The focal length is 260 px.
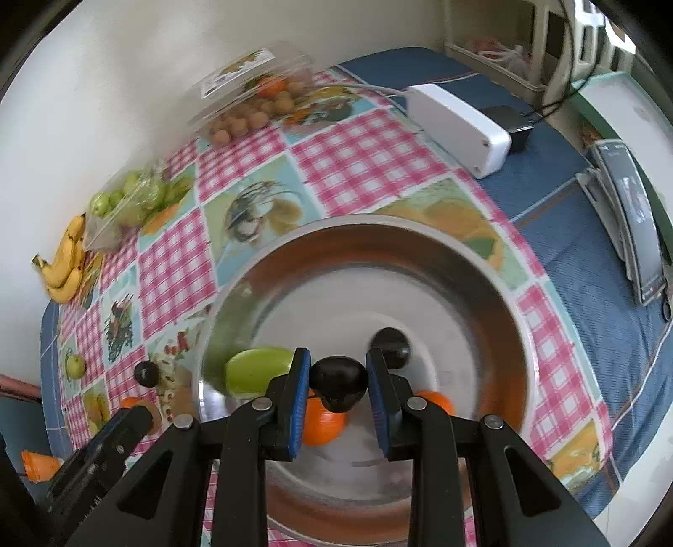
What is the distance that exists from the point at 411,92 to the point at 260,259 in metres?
0.222

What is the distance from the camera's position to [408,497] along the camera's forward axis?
0.130 metres

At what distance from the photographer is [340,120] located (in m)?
0.252

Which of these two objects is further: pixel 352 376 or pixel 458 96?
pixel 458 96

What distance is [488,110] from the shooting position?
0.177 metres

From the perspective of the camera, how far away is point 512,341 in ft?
0.418

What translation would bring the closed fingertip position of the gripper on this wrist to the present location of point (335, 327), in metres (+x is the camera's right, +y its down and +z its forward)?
(-0.001, -0.008, 0.056)

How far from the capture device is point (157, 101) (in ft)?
0.836

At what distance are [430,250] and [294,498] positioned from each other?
0.202 meters

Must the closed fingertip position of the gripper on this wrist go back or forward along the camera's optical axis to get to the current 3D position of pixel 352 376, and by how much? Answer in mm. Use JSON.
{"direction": "back", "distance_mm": 18}

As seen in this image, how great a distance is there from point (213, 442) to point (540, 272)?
0.230 m

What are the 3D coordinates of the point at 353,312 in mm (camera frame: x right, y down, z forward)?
(13, 17, 185)

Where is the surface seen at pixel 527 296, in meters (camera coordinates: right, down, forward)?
(0.144, 0.005, 0.155)

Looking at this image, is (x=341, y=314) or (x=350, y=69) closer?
(x=341, y=314)

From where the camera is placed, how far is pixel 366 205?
212 millimetres

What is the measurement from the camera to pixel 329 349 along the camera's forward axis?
0.182 metres

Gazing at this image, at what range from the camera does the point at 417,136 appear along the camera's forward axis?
8.79 inches

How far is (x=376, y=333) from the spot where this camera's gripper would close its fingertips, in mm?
41

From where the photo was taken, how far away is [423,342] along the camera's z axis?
0.167 m

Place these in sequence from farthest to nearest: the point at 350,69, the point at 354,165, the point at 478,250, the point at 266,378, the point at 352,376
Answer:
the point at 350,69, the point at 354,165, the point at 478,250, the point at 266,378, the point at 352,376

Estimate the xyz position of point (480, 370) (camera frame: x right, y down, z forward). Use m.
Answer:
(0.097, 0.055, 0.147)

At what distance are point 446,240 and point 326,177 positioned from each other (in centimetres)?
13.6

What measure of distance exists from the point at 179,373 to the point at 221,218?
0.165m

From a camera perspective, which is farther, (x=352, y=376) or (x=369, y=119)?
(x=369, y=119)

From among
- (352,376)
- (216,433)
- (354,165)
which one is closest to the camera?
(216,433)

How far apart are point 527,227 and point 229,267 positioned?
0.889 feet

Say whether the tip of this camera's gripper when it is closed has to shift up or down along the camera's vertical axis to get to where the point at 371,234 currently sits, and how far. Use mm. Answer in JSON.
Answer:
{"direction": "up", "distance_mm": 74}
